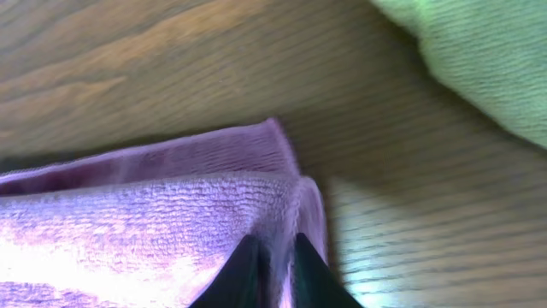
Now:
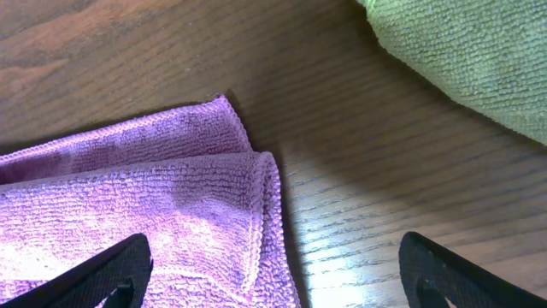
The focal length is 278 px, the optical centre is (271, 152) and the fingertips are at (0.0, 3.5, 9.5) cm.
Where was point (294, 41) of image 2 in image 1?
[343, 66]
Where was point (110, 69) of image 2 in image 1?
[164, 87]
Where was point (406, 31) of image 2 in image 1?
[461, 62]
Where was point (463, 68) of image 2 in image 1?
[520, 100]
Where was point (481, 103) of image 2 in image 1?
[538, 135]
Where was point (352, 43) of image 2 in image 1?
[401, 70]
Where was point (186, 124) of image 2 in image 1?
[235, 143]
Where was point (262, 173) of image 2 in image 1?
[299, 196]
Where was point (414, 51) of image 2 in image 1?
[468, 82]
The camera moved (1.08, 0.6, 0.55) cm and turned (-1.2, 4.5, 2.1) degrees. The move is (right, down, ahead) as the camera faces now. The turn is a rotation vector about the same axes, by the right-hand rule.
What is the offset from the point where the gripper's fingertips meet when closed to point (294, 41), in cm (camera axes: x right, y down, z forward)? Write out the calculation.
In image 1: (343, 66)
Lens distortion: small
With the camera's turn undone = (343, 66) rotated by (1.2, -4.5, -2.1) degrees = (317, 59)
Disparity in x = 317 - 294 = 23 px
Pixels from centre = 317 - 271 = 46 px
Depth = (focal length * move right - pixels from centre * move ahead) / disparity = (278 * 1.08 - 46 * 0.55) / 23 = (300.24 - 25.3) / 23 = 274.94 / 23 = 12.0 cm
Right of the camera = (x - centre x) * depth / focal length = (294 - 271) * 12.0 / 278 = 1.0 cm
Down from the camera = (y - centre y) * depth / focal length = (41 - 152) * 12.0 / 278 = -4.8 cm
Offset = (right, down, depth) - fingertips = (1.0, -4.8, 12.0) - (0.0, 3.5, 9.5) = (1.0, -8.3, 2.5) cm
Is that point where the fingertips would close? no
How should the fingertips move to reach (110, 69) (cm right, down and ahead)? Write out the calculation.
In image 1: (164, 87)
Lens distortion: small
With the camera's turn undone = (164, 87) rotated by (1.2, -4.5, -2.1) degrees = (135, 83)
Disparity in x = 135 - 110 = 25 px
Pixels from centre = 135 - 271 = -136 px
Depth = (focal length * move right - pixels from centre * move ahead) / disparity = (278 * 1.08 - (-136) * 0.55) / 25 = (300.24 - (-74.8)) / 25 = 375.04 / 25 = 15.0 cm
Right of the camera = (x - centre x) * depth / focal length = (110 - 271) * 15.0 / 278 = -8.7 cm
Down from the camera = (y - centre y) * depth / focal length = (69 - 152) * 15.0 / 278 = -4.5 cm
Offset = (right, down, depth) - fingertips = (-8.7, -4.5, 15.0) - (0.0, 3.5, 9.5) = (-8.7, -8.0, 5.5) cm
Is that point where the fingertips would close? no
